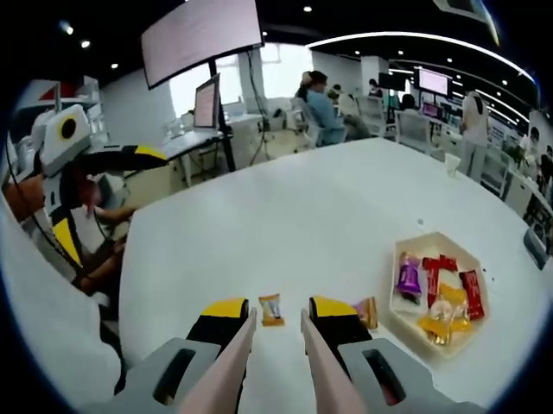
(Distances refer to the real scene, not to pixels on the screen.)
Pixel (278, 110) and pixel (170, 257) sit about 4837mm from each other.
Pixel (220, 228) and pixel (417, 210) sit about 437mm from each other.
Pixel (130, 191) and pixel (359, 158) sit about 3604mm from each other.
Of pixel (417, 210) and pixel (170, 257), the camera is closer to pixel (170, 257).
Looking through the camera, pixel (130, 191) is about 2527mm away.
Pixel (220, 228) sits 348mm from the camera.
